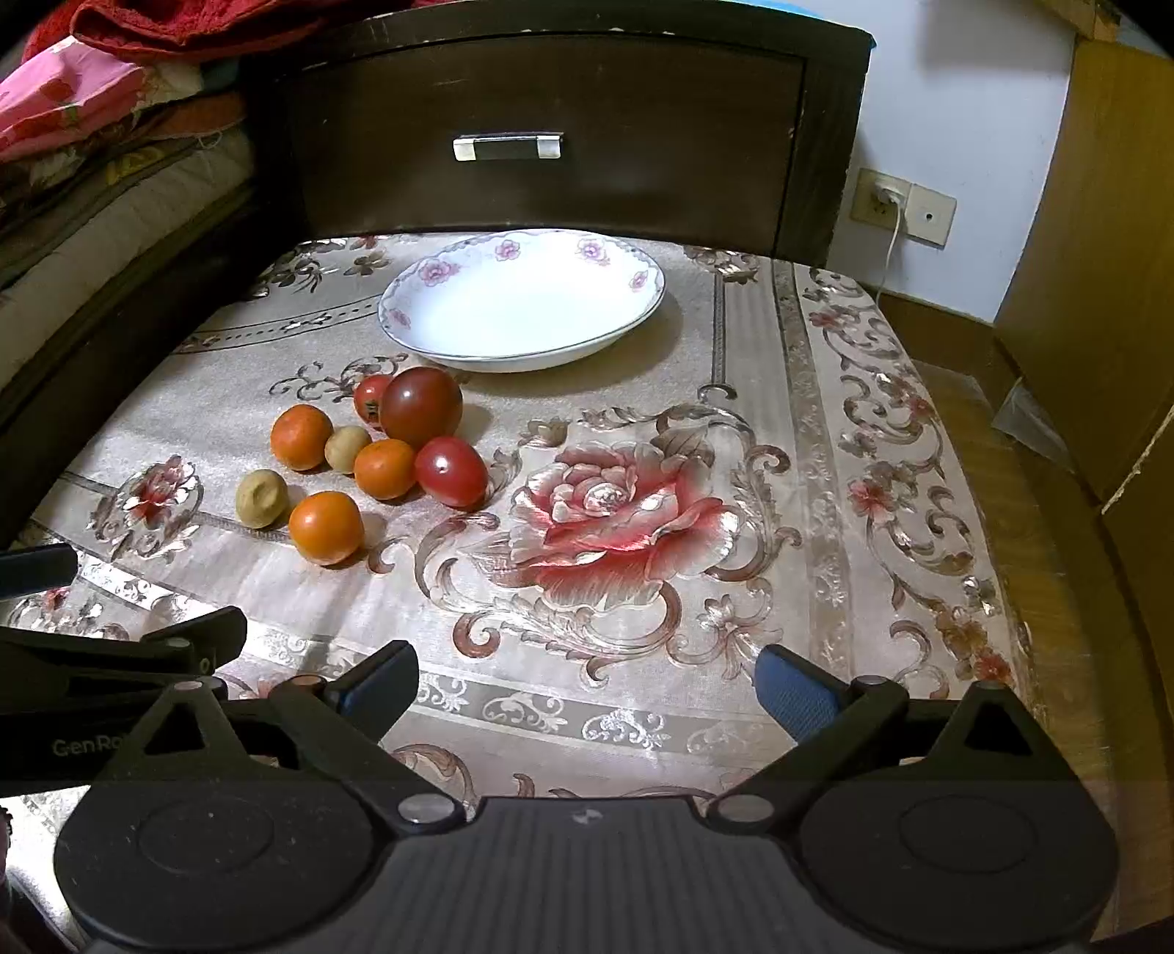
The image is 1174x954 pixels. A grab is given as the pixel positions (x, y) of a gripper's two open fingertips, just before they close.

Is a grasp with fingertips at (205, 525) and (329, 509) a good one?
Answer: No

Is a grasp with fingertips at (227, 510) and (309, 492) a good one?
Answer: Yes

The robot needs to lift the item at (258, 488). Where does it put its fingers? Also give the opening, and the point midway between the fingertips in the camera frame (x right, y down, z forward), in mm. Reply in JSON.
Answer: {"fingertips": [[222, 522], [312, 495]], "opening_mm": 52, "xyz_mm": [-159, -4, 232]}

